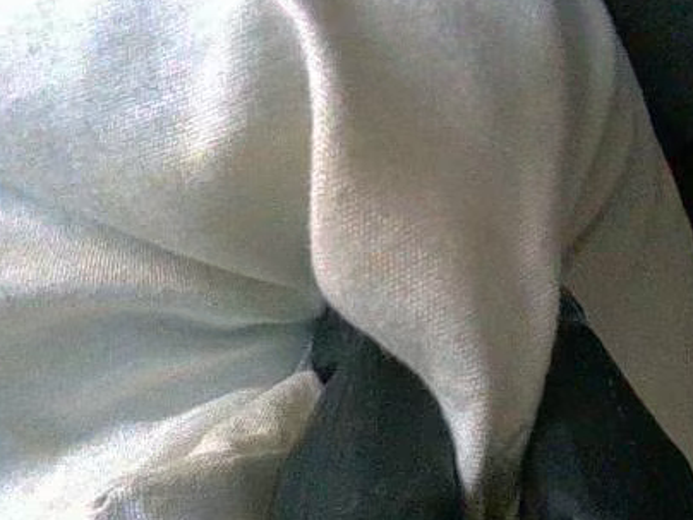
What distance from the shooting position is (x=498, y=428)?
60 mm

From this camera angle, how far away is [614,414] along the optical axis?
60mm

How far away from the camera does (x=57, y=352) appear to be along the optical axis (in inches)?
3.54

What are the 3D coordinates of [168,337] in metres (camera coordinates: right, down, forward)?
(-0.022, 0.010, 0.088)

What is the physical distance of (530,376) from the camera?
6.0cm

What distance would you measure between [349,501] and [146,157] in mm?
37

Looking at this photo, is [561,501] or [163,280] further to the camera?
[163,280]

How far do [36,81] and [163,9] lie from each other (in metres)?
0.01

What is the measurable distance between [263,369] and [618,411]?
0.04m

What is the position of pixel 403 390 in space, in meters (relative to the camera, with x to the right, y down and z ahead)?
(0.005, 0.012, 0.061)

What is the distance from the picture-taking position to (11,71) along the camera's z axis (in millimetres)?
71

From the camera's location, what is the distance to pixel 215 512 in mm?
69

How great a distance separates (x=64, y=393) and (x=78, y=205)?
0.03 metres

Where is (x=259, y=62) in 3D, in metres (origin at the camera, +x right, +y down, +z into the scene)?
(-0.007, -0.017, 0.062)

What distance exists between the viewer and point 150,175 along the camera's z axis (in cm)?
6.9

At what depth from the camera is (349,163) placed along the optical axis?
59 mm

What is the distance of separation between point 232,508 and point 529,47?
0.179 ft

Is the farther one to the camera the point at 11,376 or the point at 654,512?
the point at 11,376

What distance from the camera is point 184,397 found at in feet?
0.30

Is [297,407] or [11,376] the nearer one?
[297,407]
